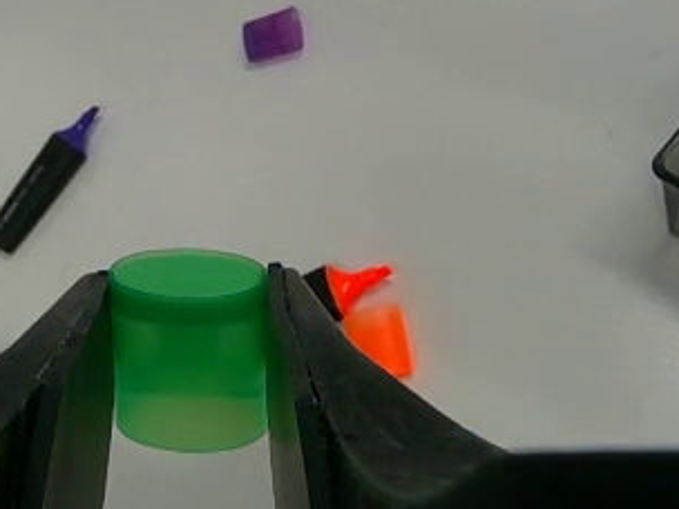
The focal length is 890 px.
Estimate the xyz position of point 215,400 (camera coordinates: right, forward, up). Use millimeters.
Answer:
(-19, 138, -23)

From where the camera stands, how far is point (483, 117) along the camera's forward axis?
42.8 cm

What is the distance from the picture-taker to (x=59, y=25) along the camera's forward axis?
0.546 m

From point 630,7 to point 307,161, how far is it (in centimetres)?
16.9

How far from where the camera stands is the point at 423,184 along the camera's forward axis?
0.426 m

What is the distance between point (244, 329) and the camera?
134 mm

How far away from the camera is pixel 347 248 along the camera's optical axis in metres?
0.427

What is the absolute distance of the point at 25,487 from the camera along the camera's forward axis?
0.076 metres

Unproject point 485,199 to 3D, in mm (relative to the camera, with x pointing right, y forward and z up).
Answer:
(66, 413, 26)

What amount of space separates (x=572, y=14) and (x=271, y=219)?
0.579ft

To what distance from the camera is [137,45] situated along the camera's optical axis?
0.517m

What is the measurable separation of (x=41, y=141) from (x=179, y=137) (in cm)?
9.7

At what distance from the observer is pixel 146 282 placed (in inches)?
5.27

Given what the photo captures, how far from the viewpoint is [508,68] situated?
0.433m

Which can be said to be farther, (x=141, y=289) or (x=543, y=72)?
(x=543, y=72)

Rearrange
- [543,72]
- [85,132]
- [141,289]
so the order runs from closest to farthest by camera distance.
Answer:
[141,289] < [543,72] < [85,132]

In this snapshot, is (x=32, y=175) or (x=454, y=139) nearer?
(x=454, y=139)

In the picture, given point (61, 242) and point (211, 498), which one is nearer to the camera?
point (211, 498)

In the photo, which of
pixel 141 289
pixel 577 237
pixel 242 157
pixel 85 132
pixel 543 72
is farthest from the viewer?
pixel 85 132

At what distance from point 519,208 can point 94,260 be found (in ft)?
0.734

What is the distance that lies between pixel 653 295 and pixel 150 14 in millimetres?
325

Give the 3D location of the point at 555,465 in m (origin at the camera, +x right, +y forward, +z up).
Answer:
(0.008, 0.035, -0.008)

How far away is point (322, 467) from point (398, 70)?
395 mm
